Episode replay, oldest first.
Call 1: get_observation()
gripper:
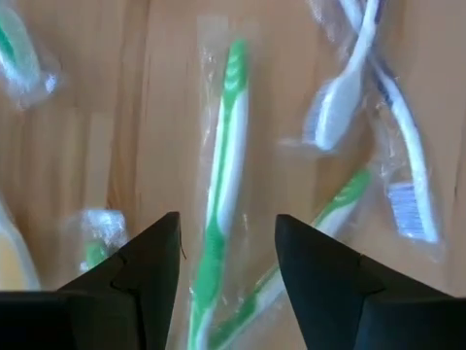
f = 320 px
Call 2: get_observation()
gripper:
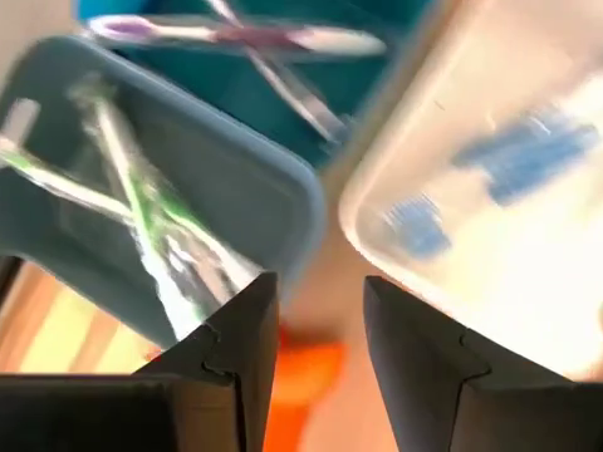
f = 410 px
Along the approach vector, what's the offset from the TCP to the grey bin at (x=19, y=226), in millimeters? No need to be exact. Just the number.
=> 141
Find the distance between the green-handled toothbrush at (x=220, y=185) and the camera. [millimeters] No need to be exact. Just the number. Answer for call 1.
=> 130
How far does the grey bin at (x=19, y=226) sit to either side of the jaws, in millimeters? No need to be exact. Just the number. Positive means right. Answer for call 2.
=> -176
